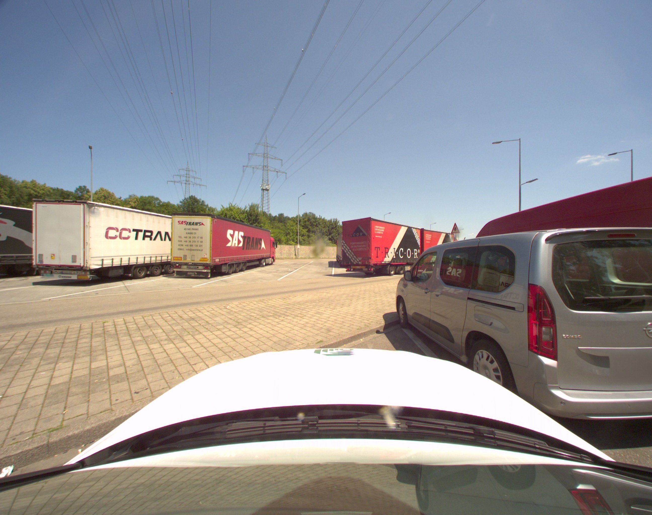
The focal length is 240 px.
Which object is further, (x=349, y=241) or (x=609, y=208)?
(x=349, y=241)

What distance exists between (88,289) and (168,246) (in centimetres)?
612

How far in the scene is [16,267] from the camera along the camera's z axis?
14973mm

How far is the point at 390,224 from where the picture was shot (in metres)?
18.2

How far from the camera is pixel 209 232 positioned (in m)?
14.8

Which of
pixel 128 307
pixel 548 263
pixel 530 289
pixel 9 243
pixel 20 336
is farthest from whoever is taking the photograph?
pixel 9 243

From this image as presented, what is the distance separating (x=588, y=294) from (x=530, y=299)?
17.1 inches

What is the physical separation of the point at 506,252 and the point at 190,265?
16636mm

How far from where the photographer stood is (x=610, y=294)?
6.40 feet

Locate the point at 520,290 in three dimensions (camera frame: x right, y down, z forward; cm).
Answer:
(165, 30, 213)

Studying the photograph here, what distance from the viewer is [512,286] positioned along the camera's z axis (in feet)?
7.38

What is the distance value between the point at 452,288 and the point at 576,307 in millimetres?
1240

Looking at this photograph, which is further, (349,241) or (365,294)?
(349,241)

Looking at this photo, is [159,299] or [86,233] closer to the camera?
[159,299]

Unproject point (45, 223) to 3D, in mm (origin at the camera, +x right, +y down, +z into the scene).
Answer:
(-13335, -1503, 11423)

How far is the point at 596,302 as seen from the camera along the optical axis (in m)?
2.03

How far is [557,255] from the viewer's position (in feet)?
6.68

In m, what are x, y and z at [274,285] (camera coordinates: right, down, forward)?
(-2.93, 1.50, 12.80)

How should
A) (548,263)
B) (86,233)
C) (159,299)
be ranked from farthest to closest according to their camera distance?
(86,233)
(159,299)
(548,263)

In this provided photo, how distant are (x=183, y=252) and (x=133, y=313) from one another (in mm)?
9758

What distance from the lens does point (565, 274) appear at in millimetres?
2290

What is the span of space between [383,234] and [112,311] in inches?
586

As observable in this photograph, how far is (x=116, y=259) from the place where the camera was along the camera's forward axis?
1298 cm
